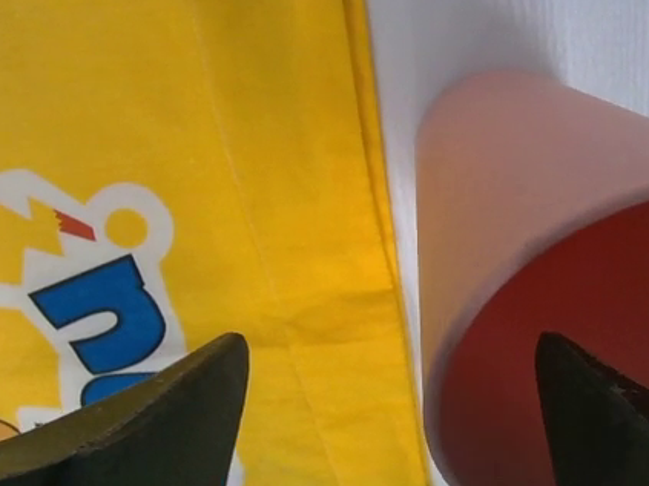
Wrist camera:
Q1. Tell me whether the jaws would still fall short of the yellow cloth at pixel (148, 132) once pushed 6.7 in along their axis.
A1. No.

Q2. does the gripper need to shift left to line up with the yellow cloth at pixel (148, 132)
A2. Yes.

